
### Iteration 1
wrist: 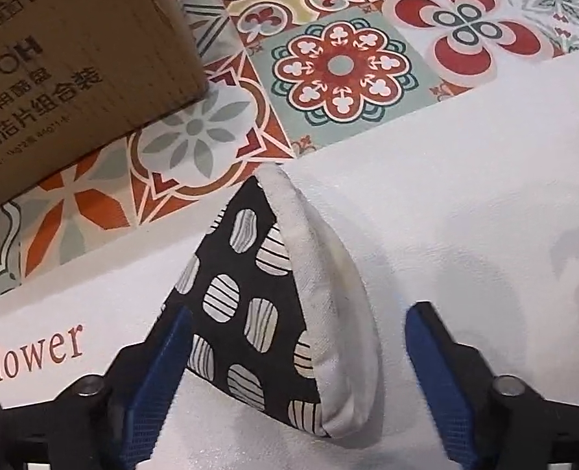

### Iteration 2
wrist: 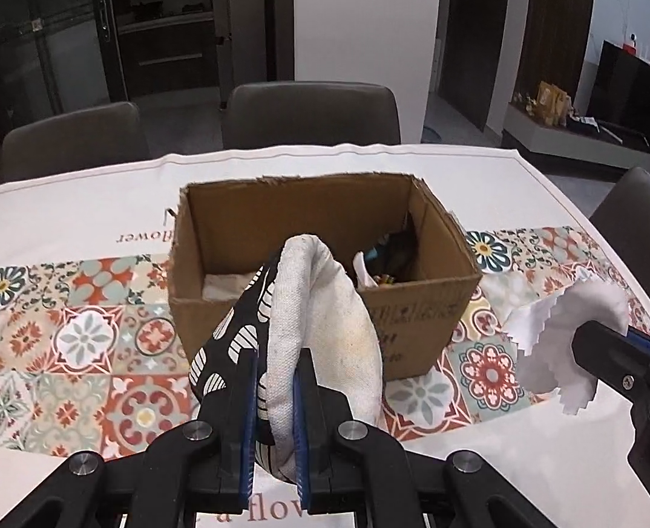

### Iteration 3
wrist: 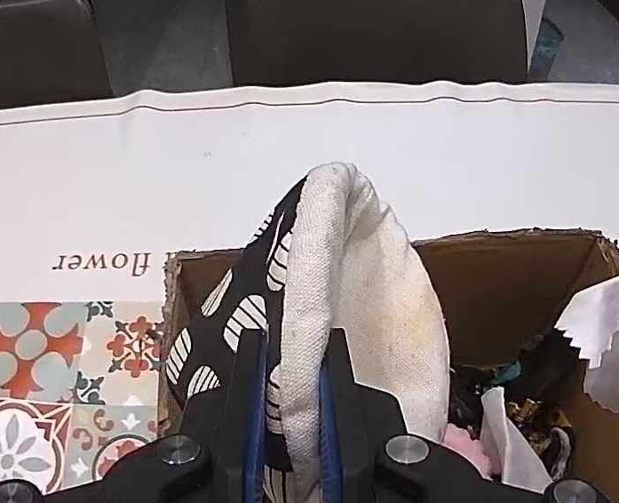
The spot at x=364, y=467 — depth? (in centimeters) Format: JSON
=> {"estimate_cm": 7.9}
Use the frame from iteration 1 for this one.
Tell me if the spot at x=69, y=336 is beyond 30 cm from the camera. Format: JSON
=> {"estimate": false}
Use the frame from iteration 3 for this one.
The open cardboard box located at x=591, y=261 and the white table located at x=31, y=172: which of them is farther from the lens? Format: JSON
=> {"estimate": "white table"}
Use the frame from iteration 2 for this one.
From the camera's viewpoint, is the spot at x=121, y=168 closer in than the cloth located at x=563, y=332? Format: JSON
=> {"estimate": false}
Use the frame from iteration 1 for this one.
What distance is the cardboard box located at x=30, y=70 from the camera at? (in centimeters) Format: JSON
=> {"estimate_cm": 15.9}
